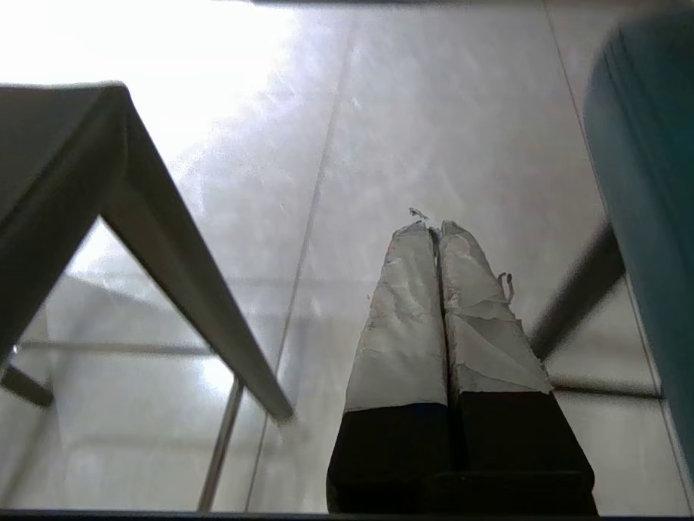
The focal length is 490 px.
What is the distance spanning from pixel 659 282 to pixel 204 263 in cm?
34.9

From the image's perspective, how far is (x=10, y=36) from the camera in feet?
5.368

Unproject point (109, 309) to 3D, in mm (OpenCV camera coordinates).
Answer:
(-427, 88, 923)

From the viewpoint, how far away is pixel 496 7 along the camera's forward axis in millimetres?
1506

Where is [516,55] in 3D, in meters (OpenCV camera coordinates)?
(0.478, -0.577, 1.344)

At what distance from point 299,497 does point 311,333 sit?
26.4cm

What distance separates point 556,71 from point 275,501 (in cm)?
123.1

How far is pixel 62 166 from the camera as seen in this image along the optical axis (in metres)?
0.271

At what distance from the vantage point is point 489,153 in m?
1.105

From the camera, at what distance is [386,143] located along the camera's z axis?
1.159m

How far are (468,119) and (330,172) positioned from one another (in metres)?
0.377

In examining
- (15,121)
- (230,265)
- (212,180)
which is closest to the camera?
(15,121)

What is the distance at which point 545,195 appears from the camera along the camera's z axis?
3.312 feet

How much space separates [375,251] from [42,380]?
607 millimetres

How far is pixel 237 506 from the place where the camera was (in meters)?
0.700

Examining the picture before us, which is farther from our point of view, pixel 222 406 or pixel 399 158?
pixel 399 158

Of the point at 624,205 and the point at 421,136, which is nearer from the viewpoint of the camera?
the point at 624,205

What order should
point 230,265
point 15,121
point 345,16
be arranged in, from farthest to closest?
point 345,16 > point 230,265 > point 15,121

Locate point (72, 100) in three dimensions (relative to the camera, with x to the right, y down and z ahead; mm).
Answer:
(-161, -95, 303)

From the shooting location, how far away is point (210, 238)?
1022 mm

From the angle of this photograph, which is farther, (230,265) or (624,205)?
(230,265)

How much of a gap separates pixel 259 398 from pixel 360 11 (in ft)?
4.390

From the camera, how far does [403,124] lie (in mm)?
1199
